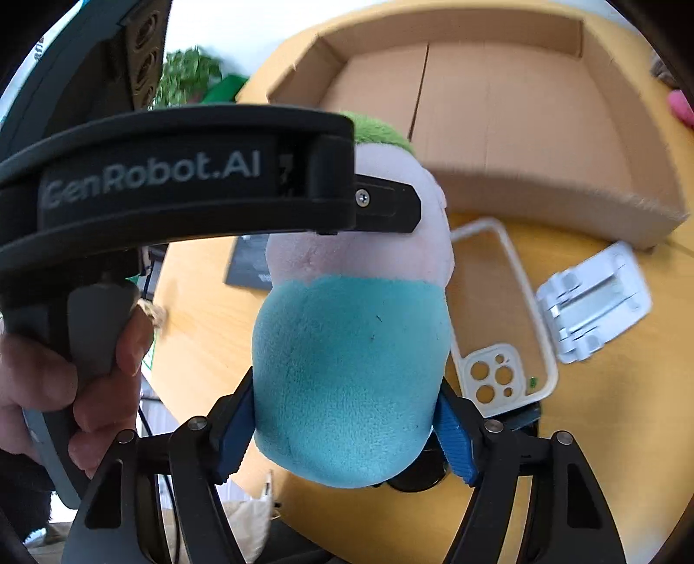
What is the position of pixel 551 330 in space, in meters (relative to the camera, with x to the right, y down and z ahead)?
(0.148, 0.026, 0.145)

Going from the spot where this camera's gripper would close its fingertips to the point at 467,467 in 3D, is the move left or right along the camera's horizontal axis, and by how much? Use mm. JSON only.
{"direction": "right", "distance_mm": 35}

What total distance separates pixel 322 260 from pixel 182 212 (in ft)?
0.177

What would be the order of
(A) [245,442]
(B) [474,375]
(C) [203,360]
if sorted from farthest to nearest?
(C) [203,360] → (B) [474,375] → (A) [245,442]

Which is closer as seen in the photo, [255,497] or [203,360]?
[255,497]

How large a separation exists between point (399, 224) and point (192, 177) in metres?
0.065

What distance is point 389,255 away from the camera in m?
0.089

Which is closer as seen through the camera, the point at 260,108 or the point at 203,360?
the point at 260,108

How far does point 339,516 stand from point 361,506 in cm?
3.0

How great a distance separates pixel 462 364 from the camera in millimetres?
176

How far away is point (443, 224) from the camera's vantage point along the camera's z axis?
10.2 cm

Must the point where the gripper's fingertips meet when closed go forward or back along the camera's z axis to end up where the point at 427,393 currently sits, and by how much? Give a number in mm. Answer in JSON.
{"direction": "back", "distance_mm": 40}

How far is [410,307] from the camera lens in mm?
88

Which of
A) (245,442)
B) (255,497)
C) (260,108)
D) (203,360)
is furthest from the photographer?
(203,360)

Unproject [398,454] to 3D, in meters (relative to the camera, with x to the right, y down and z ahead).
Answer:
(0.020, 0.059, 0.084)

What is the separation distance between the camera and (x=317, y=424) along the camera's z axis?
3.27 inches

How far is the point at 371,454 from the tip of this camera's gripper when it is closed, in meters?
0.052

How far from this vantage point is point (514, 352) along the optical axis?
0.160m

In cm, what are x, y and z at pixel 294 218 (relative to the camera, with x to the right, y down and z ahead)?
(-1.0, -1.5, 5.2)

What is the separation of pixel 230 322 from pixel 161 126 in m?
0.322

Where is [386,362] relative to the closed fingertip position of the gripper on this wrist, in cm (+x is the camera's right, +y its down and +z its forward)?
(1.3, -1.5, -4.5)

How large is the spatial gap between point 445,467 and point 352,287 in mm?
164

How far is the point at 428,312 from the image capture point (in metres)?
0.090

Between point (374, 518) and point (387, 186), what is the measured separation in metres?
0.249

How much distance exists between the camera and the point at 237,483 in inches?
10.06

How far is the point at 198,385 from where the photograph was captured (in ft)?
1.118

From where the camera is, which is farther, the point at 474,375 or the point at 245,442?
the point at 474,375
